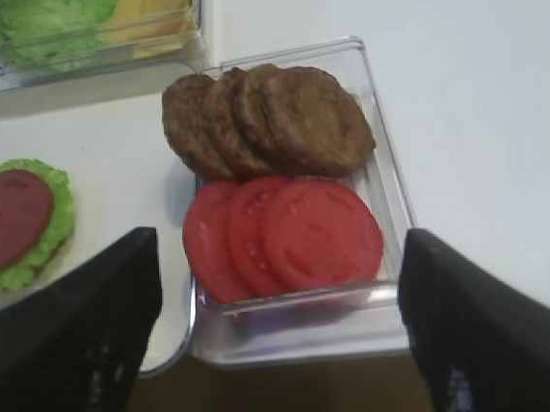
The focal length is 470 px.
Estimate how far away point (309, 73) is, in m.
0.352
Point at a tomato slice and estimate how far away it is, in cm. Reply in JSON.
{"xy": [323, 241], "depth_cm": 30.0}
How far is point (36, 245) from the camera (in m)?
0.336
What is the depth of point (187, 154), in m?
0.303
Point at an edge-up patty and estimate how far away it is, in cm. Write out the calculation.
Position in the image: (316, 122)
Opposite edges: (289, 69), (343, 177)
Apparent span = sqrt((343 - 289)**2 + (177 - 69)**2) = 121 px
Actual span ~ 9.0 cm
Distance from the camera = focal length * actual span / apparent span = 470 * 9.0 / 121 = 35.0 cm
